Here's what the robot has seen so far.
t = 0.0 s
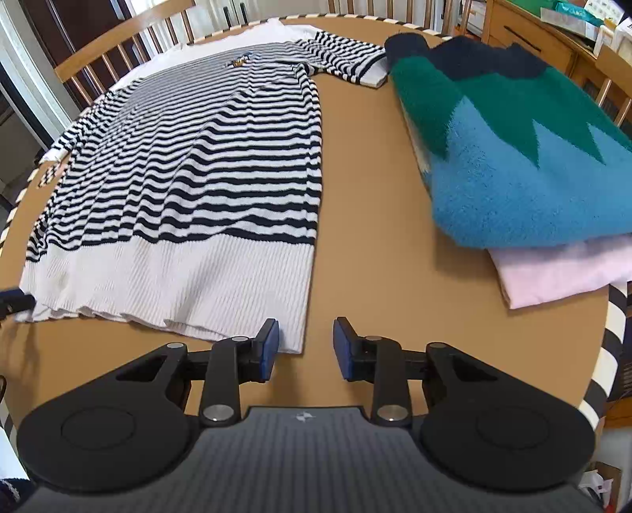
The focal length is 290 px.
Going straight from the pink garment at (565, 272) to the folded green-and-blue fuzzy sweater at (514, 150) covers 0.10 meters.
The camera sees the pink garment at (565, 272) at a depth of 0.17 meters.
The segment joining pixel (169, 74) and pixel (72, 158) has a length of 0.24 meters.
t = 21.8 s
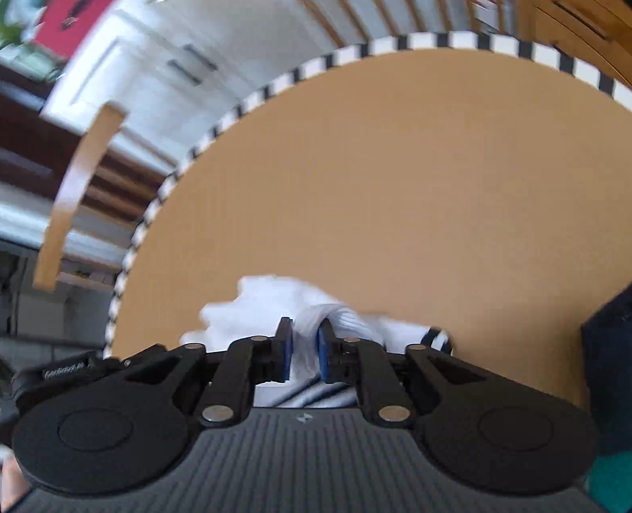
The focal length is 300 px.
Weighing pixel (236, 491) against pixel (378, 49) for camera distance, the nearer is pixel (236, 491).
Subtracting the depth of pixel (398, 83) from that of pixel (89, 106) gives 0.42 meters.
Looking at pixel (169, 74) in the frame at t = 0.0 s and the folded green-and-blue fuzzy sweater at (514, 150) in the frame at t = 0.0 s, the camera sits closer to the folded green-and-blue fuzzy sweater at (514, 150) in the frame at t = 0.0 s.
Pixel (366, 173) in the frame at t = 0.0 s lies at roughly 0.25 meters from the camera.
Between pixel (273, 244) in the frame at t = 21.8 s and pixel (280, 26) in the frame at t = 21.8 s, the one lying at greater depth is pixel (280, 26) in the frame at t = 21.8 s.
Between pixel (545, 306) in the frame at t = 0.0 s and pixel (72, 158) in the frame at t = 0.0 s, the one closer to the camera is pixel (545, 306) in the frame at t = 0.0 s.
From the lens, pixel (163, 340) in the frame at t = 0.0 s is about 0.20 meters away.
